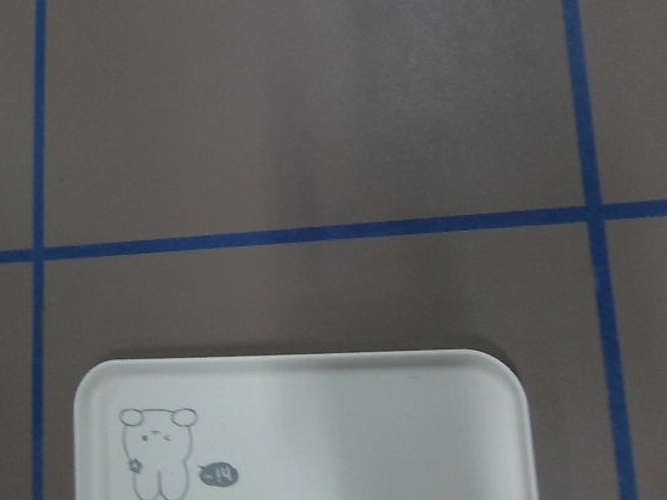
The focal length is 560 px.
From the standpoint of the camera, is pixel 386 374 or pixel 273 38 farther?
pixel 273 38

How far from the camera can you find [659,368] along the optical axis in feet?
1.144

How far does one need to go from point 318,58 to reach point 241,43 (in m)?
0.067

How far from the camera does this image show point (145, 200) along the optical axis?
17.76 inches

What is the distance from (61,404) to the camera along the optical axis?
447mm

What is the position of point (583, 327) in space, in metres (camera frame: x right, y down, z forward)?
(0.160, 0.049, 0.363)

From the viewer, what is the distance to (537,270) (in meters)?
0.377

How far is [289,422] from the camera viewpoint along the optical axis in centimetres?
39.4

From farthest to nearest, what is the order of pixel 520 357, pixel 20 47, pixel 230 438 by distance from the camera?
pixel 20 47 → pixel 230 438 → pixel 520 357

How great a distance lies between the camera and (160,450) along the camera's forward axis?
420 mm

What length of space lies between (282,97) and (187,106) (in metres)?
0.081

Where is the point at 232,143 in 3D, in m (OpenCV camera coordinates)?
(-0.080, -0.084, 0.439)

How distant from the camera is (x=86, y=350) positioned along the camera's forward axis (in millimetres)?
449

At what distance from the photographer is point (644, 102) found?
37.3 centimetres

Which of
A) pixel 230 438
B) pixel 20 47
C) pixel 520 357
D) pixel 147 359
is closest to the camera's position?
pixel 520 357

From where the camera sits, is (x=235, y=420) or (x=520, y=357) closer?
(x=520, y=357)

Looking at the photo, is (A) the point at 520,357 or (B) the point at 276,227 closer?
(A) the point at 520,357

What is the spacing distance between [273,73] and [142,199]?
0.482ft

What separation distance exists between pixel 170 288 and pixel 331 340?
0.136m

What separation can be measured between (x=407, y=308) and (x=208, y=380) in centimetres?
15.9

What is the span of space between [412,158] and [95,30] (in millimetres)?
299

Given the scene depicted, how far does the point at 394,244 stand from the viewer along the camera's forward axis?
0.400 meters

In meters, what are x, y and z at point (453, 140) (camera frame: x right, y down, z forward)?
(0.085, -0.078, 0.399)
